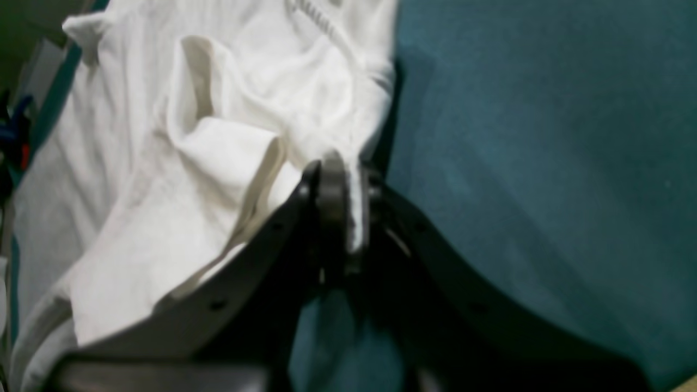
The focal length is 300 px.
Estimate how far from the lens point (404, 224) is.
A. 4.7 centimetres B. 8.1 centimetres C. 14.2 centimetres D. 24.8 centimetres
Answer:
B. 8.1 centimetres
how far apart point (527, 101) and point (450, 109)
A. 4.9 centimetres B. 1.6 centimetres C. 8.5 centimetres D. 2.8 centimetres
Answer:
D. 2.8 centimetres
Check: point (678, 243) nearer than 20 centimetres to camera?
A. No B. Yes
Answer:
B. Yes
Report the depth value at point (450, 109).
A. 1.5 centimetres B. 6.2 centimetres C. 12.4 centimetres D. 3.1 centimetres
Answer:
C. 12.4 centimetres
Does the camera see point (503, 91) at a greater distance than point (665, 293)?
A. Yes B. No
Answer:
A. Yes
